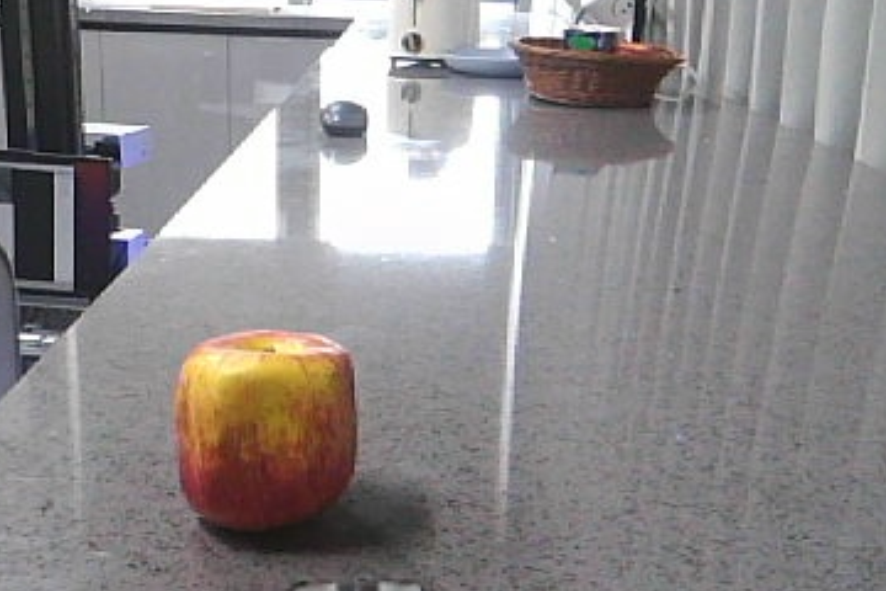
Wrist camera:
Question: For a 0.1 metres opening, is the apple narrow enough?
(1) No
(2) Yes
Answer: 2

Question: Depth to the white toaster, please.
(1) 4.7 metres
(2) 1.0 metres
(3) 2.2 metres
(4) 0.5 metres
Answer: 3

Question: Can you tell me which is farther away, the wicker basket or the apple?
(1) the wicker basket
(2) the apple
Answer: 1

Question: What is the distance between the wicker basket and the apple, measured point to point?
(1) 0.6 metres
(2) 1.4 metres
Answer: 2

